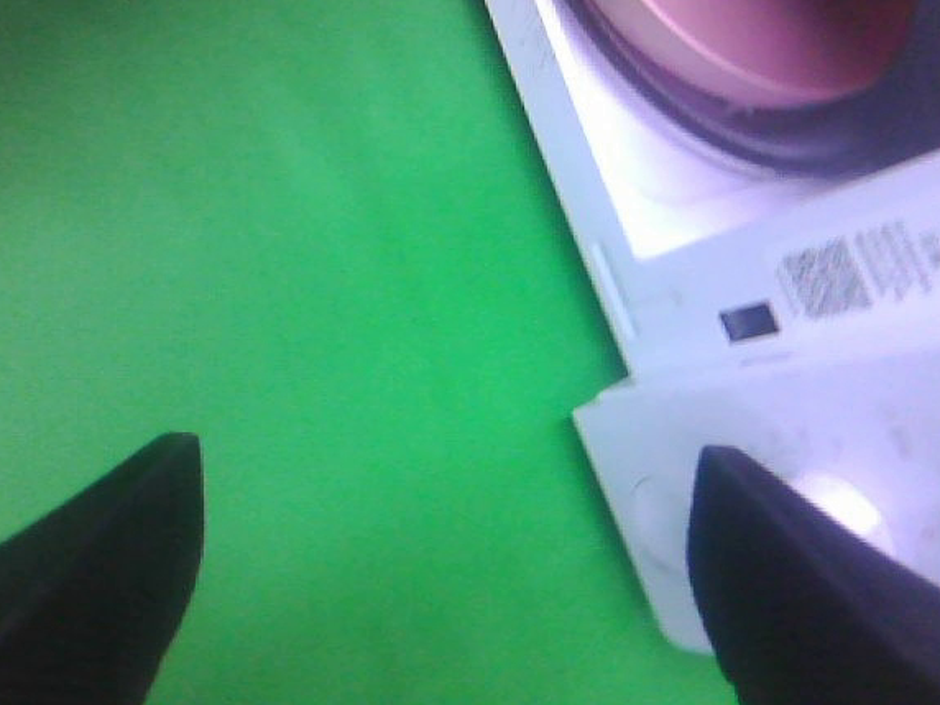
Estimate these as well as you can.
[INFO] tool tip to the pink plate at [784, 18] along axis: 238 mm
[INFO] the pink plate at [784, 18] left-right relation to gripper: right
